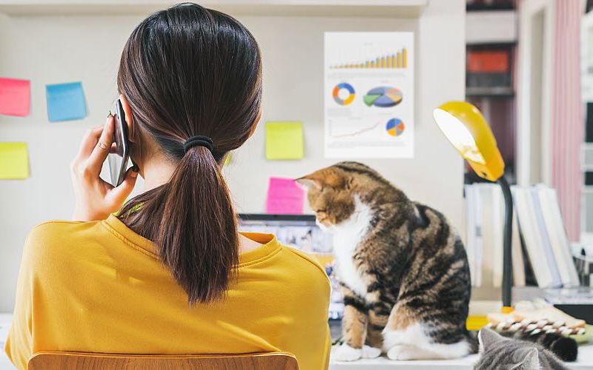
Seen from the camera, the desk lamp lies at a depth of 1.60 m.
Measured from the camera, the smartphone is 1.20 m away.
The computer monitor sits 1.73 m from the camera.
